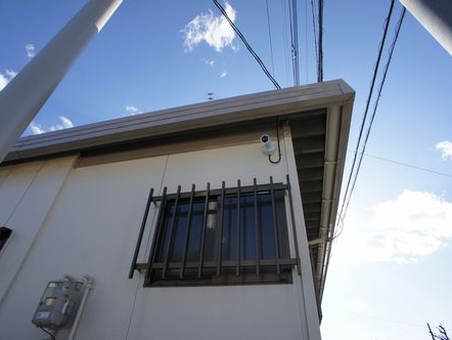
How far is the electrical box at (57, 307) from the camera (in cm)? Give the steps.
Edges: (69, 279), (48, 329)
Physical size ≈ 37.2 cm
Apparent size = sqrt((69 - 48)^2 + (329 - 279)^2) = 54 px
Focal length ≈ 340 px
Depth = focal length * physical size / apparent size = 340 * 37.2 / 54 = 234.2 cm
